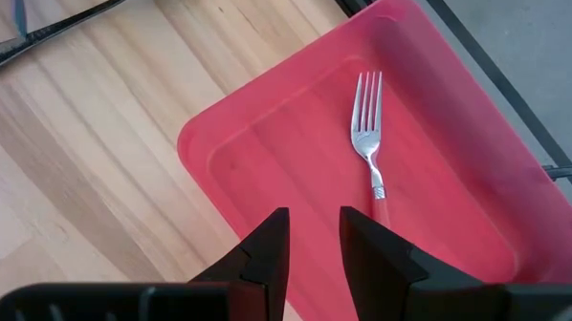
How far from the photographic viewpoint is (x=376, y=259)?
74mm

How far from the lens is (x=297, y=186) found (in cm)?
24.0

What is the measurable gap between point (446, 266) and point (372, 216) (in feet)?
0.605

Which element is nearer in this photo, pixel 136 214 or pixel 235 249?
pixel 235 249

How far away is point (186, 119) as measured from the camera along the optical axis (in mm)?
235

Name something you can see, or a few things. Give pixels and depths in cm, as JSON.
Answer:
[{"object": "red-handled fork", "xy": [371, 155], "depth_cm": 24.9}, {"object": "red tray", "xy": [271, 135], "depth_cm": 24.3}]

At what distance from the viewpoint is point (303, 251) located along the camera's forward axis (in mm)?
233

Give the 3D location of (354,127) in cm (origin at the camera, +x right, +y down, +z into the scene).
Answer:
(5.5, -2.7, 25.2)

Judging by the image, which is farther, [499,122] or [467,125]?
[467,125]

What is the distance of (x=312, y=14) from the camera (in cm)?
26.9

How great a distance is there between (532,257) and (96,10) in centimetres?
39.9

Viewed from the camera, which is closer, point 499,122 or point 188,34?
point 499,122

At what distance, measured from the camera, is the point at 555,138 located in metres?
1.345

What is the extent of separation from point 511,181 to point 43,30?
0.363m

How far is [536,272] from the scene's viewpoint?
0.249 m

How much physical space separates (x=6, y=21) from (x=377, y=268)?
29.6cm

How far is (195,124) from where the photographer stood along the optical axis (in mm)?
169

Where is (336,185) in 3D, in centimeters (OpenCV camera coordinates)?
(4.0, 2.0, 24.5)
